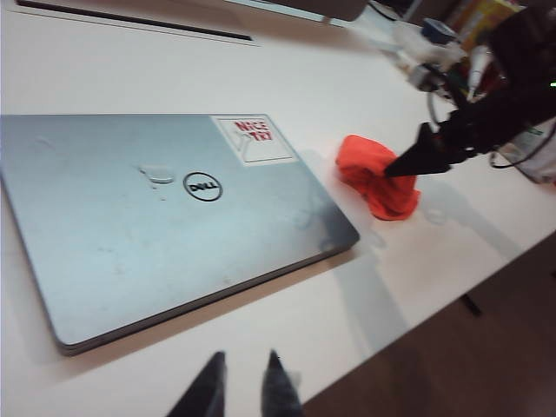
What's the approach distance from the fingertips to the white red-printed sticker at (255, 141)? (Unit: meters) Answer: Close to 0.419 m.
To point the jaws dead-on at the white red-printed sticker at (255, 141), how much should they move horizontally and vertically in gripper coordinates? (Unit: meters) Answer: Shift 0.033 m left and 0.088 m down.
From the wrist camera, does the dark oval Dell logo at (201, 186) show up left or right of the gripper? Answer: Left, that's it.
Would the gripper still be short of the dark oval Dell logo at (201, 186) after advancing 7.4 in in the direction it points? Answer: yes
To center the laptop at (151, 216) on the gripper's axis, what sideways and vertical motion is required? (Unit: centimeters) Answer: The sideways and vertical offset from the gripper's axis to the laptop at (151, 216) is 11.3 cm left and 9.8 cm down.
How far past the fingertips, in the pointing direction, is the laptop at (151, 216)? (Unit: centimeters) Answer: About 24.0 cm.
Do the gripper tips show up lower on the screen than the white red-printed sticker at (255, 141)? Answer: Yes.
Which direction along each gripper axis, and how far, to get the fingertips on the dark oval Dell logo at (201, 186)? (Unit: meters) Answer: Go 0.080 m left, 0.097 m down and 0.302 m forward.
